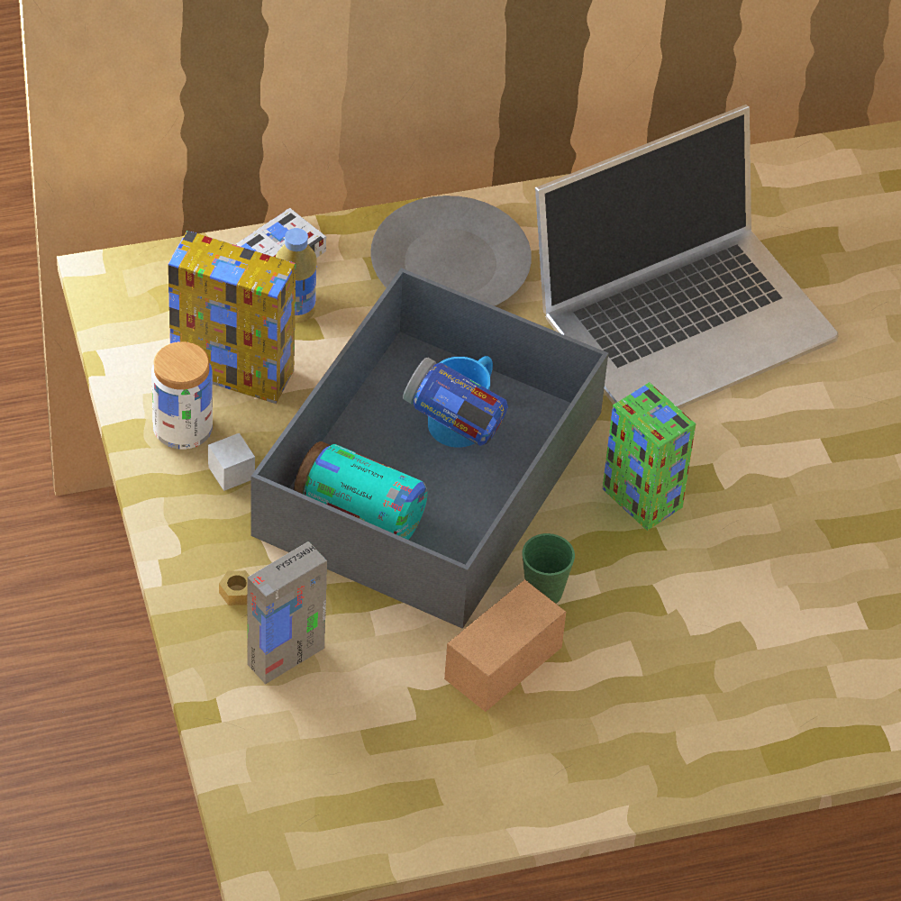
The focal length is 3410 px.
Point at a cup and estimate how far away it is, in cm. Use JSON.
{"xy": [548, 564], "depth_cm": 426.2}
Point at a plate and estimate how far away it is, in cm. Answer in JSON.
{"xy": [454, 247], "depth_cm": 463.0}
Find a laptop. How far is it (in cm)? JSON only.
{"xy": [672, 267], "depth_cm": 461.4}
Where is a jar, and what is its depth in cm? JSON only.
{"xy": [456, 401], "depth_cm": 426.9}
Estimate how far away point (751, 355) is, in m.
4.520
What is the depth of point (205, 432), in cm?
437.8
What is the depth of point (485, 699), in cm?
412.9
